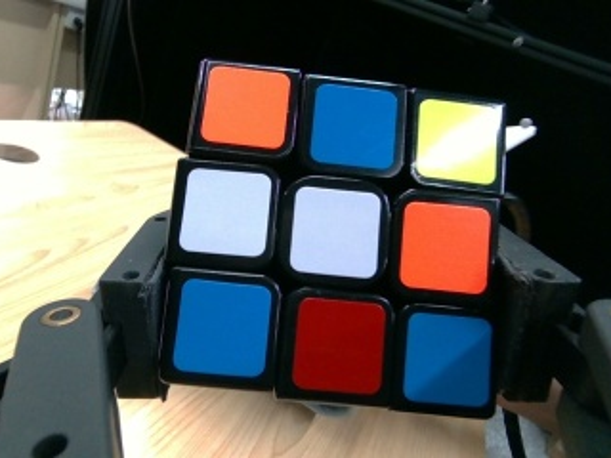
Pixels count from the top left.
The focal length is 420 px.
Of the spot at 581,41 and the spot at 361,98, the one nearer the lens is the spot at 361,98.
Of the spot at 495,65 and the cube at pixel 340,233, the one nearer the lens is the cube at pixel 340,233.
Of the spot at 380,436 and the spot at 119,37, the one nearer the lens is the spot at 380,436.
